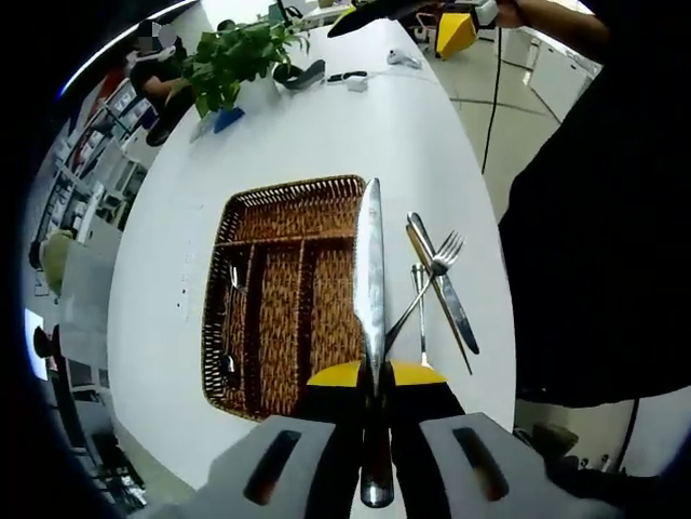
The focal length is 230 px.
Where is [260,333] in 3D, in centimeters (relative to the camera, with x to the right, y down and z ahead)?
(-16.0, 10.0, 30.4)

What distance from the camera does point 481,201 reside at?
0.333m

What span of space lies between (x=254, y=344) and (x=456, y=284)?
302 mm

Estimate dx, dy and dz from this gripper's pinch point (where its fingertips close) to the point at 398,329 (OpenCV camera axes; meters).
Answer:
(0.043, 0.031, 0.164)

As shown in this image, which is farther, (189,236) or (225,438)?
(189,236)

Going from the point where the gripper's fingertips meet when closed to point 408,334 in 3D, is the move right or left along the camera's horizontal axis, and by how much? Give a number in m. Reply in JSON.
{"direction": "right", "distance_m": 0.056}

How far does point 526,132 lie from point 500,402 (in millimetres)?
1929

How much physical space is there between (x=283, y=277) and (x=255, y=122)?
1.600ft

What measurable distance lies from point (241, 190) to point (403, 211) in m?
0.332

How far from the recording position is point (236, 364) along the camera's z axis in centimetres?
29.3

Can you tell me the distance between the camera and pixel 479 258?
12.03 inches

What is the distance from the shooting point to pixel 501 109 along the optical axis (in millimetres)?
1336

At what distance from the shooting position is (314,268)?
32.2 centimetres

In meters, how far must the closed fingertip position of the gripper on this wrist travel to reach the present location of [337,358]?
0.178

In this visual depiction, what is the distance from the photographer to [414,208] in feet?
1.122

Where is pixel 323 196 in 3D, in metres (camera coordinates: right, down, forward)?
(-0.072, -0.114, 0.352)

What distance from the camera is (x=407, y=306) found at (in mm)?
298

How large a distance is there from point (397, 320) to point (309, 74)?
684 millimetres

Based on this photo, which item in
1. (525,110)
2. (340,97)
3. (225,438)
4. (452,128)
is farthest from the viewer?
(525,110)

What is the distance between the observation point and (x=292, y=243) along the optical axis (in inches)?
12.15

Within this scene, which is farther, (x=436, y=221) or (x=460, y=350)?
(x=436, y=221)

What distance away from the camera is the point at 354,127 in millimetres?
419

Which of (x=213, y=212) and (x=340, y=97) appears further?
(x=340, y=97)

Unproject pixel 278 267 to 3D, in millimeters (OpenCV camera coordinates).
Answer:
(-139, 1, 334)

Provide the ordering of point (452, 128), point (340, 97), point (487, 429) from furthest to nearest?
point (340, 97)
point (452, 128)
point (487, 429)

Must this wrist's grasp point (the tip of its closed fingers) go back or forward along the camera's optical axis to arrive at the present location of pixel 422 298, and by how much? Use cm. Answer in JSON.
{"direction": "forward", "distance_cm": 17.4}

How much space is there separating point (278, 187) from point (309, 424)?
1.129 feet
